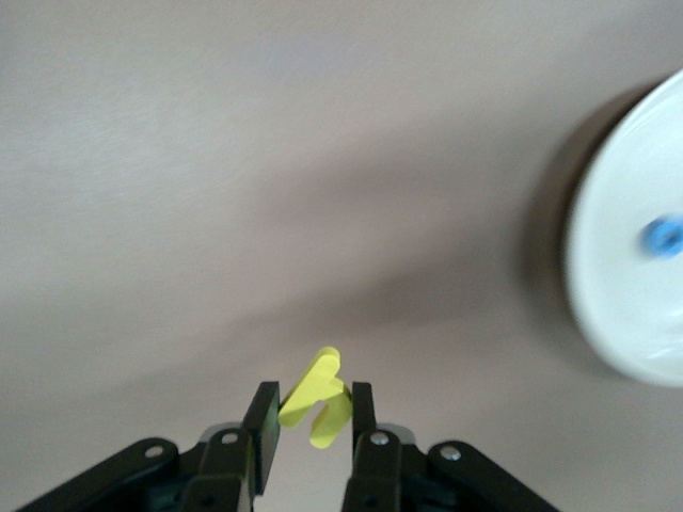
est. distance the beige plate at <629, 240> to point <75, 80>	33 cm
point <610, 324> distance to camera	26 cm
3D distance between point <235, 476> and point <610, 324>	25 cm
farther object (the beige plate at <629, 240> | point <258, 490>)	the beige plate at <629, 240>
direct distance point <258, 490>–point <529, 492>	8 cm
